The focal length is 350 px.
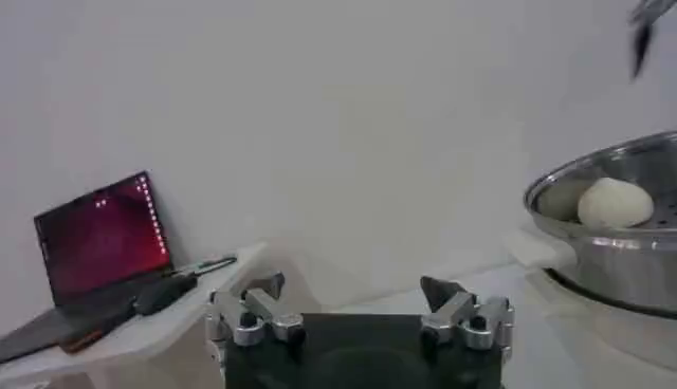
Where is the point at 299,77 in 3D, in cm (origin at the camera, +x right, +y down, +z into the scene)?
(-7.8, -25.1, 74.4)

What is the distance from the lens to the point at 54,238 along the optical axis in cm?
95.2

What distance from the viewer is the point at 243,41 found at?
0.760m

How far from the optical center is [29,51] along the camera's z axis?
89.9 cm

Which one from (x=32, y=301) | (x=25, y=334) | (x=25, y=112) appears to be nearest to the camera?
(x=25, y=334)

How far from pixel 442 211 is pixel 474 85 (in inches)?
10.10

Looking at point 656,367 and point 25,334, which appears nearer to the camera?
point 656,367

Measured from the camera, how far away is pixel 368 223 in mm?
773

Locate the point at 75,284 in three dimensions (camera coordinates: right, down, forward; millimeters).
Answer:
(-701, 241, 931)

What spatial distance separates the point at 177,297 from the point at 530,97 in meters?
0.737

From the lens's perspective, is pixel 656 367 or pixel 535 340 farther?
pixel 535 340

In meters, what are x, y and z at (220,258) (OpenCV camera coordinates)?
(-0.283, 0.155, 0.854)

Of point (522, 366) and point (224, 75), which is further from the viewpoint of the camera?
point (224, 75)

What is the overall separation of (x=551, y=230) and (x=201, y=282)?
58.9cm

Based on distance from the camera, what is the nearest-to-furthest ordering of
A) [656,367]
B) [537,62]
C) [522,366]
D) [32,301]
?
[656,367] < [522,366] < [537,62] < [32,301]

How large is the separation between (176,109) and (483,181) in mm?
715

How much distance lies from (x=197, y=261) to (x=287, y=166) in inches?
14.20

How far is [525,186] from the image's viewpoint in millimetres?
678

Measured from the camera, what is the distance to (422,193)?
0.730m

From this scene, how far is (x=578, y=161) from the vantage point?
45.8cm

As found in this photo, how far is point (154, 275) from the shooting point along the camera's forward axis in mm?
867

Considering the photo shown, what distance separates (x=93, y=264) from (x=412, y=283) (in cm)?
82.5

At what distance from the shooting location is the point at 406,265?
0.772 metres
